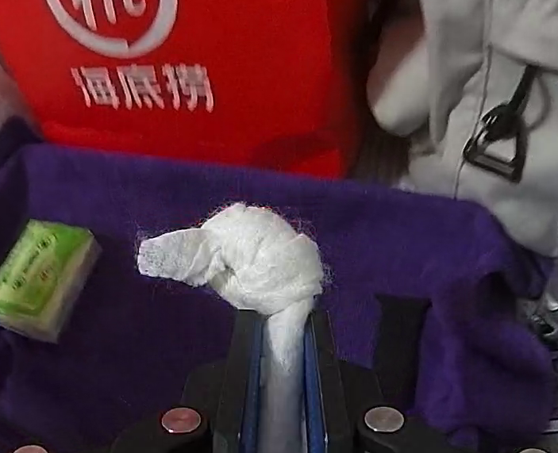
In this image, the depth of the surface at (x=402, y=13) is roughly 265 millimetres.
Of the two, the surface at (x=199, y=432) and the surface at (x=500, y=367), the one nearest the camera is the surface at (x=199, y=432).
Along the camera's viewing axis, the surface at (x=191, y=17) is 223 millimetres out.
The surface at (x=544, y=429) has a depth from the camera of 179 millimetres.
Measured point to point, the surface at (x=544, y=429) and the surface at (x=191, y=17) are 253 millimetres apart.
